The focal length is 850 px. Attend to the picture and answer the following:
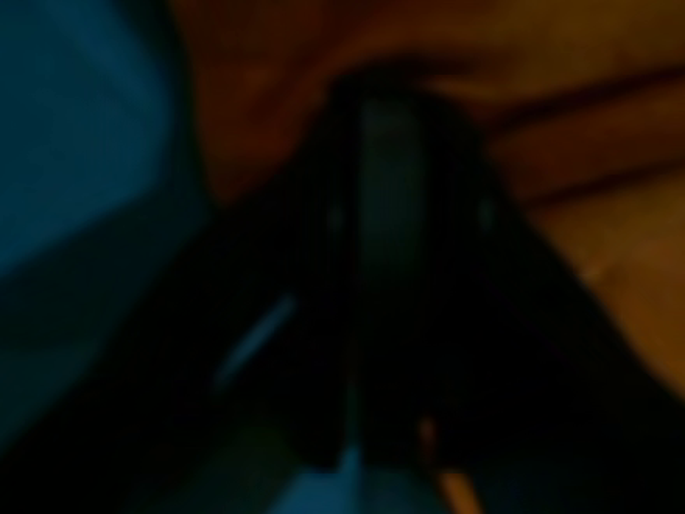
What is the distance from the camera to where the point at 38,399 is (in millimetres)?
120

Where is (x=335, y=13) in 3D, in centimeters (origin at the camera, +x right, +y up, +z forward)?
(-0.1, 3.1, 10.7)

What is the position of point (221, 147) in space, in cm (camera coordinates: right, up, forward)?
(-1.6, 1.4, 11.2)

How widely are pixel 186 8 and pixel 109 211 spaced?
0.029m

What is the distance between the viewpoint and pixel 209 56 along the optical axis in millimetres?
108

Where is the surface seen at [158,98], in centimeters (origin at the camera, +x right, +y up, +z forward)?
(-2.4, 2.1, 11.3)

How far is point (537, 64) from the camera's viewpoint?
0.112 metres

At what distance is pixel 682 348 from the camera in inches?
5.08

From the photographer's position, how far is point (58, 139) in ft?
0.370

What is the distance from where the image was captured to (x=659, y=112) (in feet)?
0.390

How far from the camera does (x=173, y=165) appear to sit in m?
0.115

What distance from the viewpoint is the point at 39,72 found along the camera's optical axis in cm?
11.0

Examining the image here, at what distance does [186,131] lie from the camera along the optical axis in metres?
0.114

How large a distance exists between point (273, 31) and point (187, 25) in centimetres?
1.1
